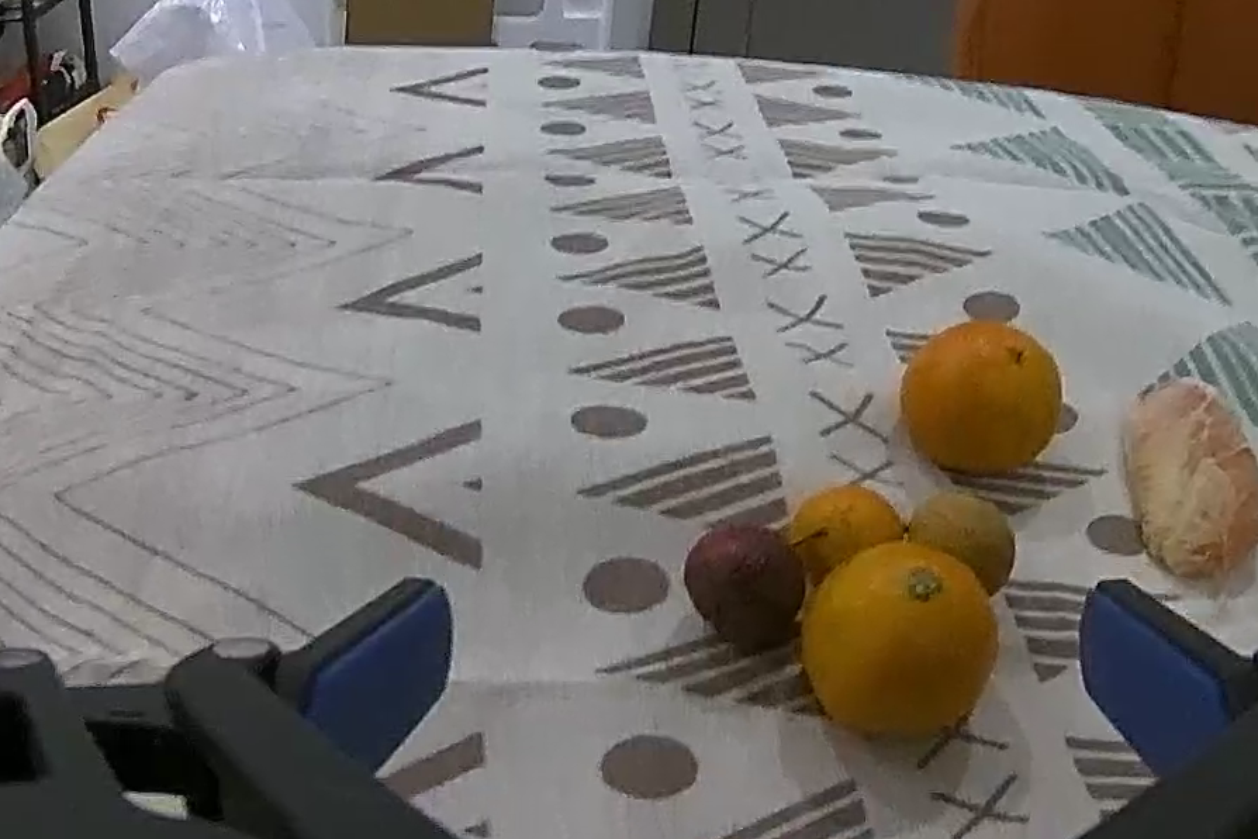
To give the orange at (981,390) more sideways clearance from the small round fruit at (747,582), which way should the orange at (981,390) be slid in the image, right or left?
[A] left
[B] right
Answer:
B
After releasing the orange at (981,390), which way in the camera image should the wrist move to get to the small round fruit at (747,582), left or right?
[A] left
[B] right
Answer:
A
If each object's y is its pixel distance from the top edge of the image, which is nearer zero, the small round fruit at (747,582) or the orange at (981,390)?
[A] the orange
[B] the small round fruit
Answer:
A
